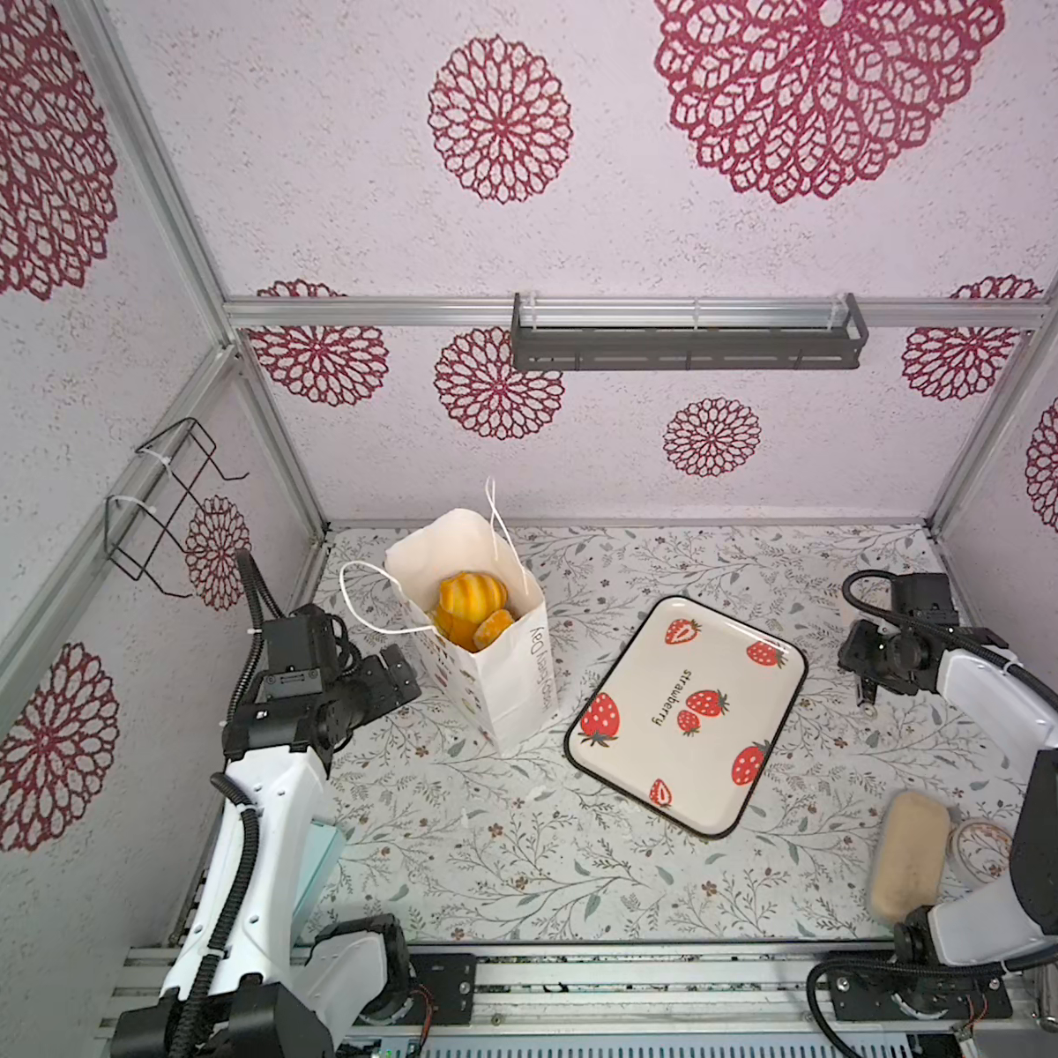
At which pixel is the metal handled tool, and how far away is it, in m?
(1054, 1002), 0.733 m
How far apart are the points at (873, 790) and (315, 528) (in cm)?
106.3
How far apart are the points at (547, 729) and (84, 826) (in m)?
0.551
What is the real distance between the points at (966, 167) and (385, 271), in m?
0.769
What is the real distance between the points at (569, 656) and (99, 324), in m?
0.731
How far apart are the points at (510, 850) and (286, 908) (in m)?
0.270
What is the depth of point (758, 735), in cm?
96.3
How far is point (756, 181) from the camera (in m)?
0.833
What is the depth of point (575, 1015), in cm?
75.1
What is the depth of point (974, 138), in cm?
79.9
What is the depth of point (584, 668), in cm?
104.5
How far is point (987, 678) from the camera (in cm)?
59.1
